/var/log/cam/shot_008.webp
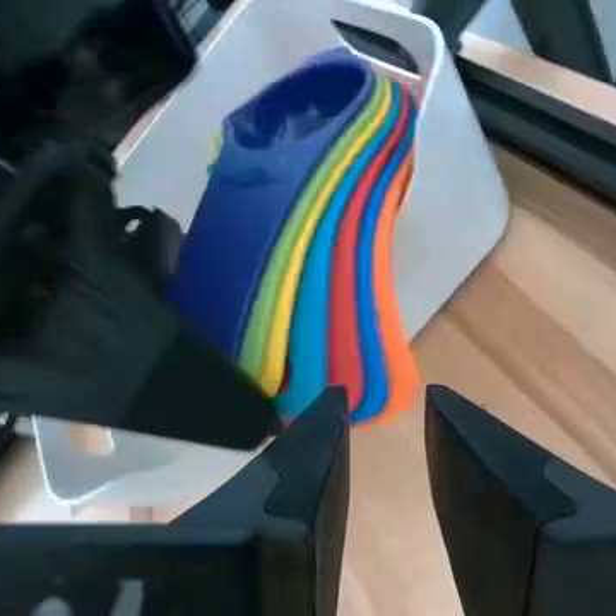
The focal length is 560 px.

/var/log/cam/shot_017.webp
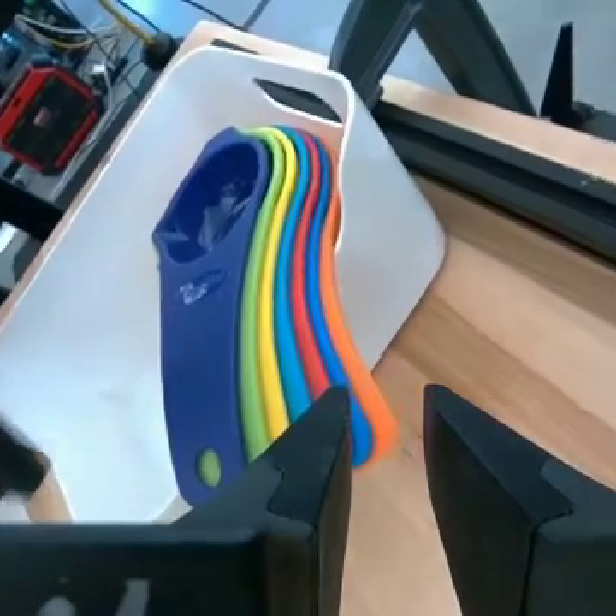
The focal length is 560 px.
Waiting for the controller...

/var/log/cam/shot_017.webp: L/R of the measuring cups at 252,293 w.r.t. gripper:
left
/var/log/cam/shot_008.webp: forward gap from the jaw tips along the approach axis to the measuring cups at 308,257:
4.9 cm
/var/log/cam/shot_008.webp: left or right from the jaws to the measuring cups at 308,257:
left
